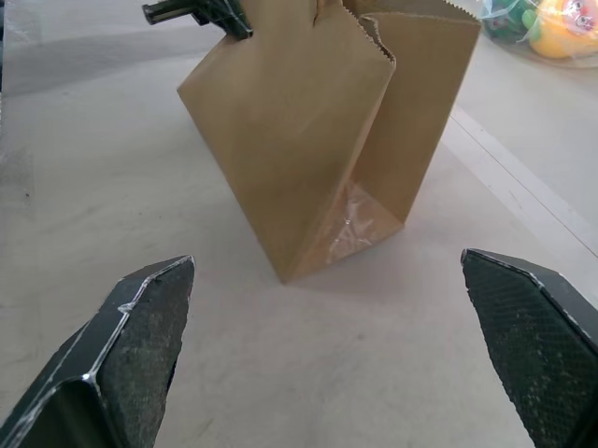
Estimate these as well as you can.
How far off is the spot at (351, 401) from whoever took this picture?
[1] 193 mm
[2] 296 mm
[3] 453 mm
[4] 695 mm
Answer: [1] 193 mm
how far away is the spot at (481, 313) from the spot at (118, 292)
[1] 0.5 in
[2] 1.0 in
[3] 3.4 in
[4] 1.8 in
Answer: [3] 3.4 in
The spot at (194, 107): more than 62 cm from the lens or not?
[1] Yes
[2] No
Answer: [2] No
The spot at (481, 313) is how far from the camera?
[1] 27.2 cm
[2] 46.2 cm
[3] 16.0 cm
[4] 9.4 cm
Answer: [4] 9.4 cm
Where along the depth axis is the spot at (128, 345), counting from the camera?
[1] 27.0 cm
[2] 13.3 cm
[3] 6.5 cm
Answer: [3] 6.5 cm
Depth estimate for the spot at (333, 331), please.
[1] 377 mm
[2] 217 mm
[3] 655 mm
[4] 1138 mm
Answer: [2] 217 mm
